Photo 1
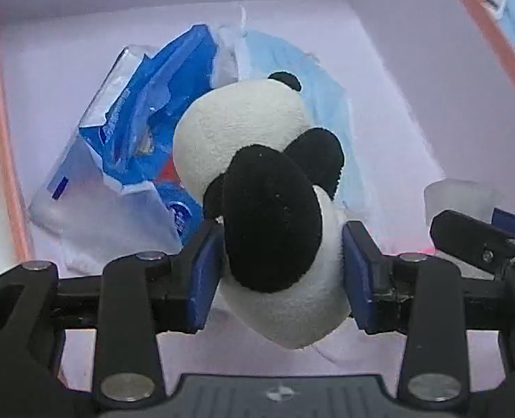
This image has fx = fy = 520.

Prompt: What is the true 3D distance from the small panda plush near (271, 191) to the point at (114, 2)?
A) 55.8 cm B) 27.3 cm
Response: B)

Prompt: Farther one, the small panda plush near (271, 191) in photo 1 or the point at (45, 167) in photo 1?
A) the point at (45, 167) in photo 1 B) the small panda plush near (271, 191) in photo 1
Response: A)

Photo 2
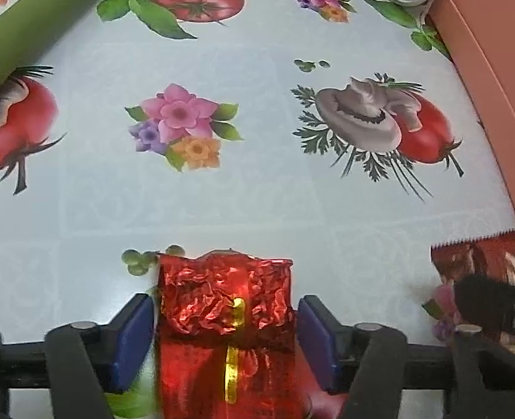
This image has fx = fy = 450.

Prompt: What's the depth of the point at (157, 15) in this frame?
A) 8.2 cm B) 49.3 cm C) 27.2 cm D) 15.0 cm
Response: C)

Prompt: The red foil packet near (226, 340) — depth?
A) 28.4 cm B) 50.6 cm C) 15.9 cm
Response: C)

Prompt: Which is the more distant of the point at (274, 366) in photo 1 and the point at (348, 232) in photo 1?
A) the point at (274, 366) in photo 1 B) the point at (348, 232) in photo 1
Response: A)

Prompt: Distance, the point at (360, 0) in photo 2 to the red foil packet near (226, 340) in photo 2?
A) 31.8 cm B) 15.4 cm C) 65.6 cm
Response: A)

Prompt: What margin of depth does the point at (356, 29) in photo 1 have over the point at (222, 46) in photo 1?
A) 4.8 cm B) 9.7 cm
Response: B)

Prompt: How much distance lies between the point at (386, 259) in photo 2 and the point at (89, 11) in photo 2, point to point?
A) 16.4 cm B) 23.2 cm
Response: B)

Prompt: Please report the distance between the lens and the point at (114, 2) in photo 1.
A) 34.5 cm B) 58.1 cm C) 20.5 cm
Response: A)

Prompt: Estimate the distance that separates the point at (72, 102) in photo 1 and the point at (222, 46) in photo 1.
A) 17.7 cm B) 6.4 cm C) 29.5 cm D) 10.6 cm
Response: D)

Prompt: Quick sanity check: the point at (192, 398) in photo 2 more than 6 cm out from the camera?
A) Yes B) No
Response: A)

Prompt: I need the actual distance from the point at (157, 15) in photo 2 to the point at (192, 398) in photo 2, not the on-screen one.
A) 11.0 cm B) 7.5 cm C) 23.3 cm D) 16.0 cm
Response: C)

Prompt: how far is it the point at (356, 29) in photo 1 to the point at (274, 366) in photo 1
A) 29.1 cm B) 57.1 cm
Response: A)

